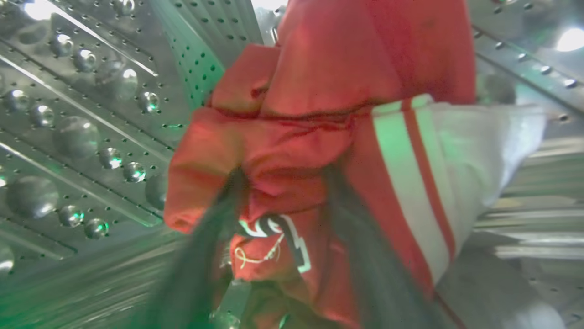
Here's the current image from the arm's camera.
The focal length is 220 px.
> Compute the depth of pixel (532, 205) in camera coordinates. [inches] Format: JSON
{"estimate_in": 8.9}
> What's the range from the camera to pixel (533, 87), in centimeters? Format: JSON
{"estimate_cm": 20.9}
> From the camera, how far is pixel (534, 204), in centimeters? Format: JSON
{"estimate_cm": 22.7}
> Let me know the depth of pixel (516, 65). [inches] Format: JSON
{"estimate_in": 8.2}
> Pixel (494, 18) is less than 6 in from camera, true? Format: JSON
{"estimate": false}
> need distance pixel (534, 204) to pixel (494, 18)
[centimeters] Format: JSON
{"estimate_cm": 19.5}
